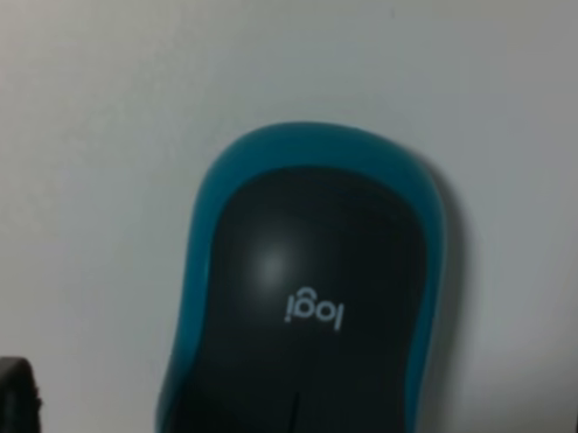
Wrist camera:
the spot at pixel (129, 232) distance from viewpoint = 6.5 inches
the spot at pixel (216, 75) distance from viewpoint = 6.3 inches
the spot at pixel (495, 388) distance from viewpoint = 6.9 inches
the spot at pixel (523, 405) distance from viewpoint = 6.9 inches
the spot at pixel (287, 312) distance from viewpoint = 5.2 inches
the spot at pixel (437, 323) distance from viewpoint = 6.7 inches
